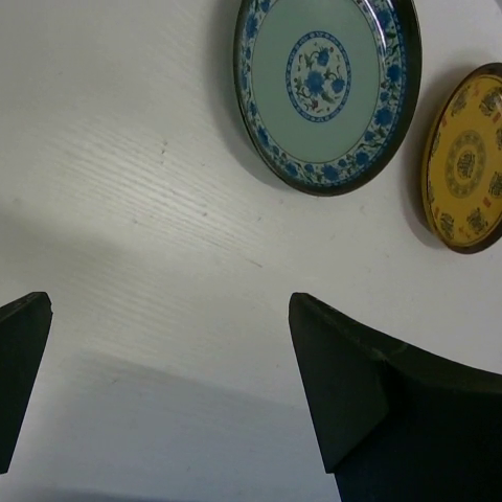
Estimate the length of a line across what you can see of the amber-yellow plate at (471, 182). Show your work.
Physical span ≈ 14.4 cm
Edge pixels: (472, 73), (472, 252)
Apparent span = 252 - 73 = 179 px
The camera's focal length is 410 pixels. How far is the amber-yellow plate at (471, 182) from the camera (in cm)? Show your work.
Distance from the camera = focal length × physical span / apparent span = 410 × 14.4 / 179 = 33.0 cm
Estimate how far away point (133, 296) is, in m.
0.232
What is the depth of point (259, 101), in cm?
23.8
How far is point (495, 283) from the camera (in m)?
0.405
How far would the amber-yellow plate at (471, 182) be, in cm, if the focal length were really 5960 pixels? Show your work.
Distance from the camera = focal length × physical span / apparent span = 5960 × 14.4 / 179 = 479.5 cm
